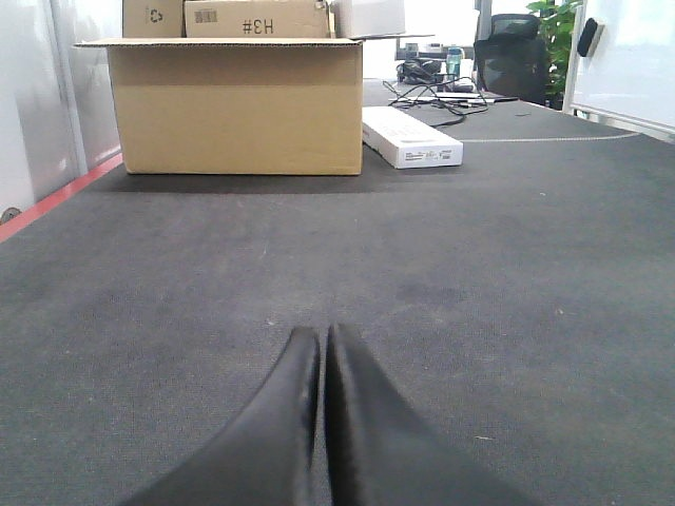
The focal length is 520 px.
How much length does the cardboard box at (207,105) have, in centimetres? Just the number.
44.3
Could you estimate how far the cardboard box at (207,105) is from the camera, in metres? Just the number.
0.943
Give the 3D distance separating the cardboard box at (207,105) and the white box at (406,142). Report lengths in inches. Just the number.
15.8
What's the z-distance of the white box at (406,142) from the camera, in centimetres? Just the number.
106.7
